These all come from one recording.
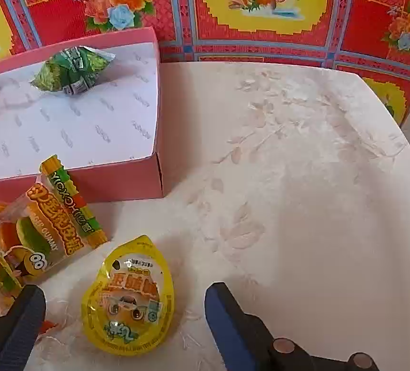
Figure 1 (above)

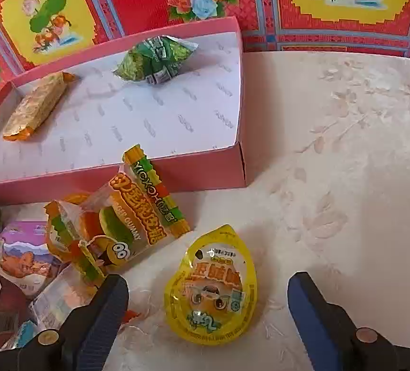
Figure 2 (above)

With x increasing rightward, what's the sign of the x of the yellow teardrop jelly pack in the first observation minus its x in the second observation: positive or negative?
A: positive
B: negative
B
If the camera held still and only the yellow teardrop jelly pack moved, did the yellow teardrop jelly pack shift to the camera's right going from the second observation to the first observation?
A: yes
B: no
B
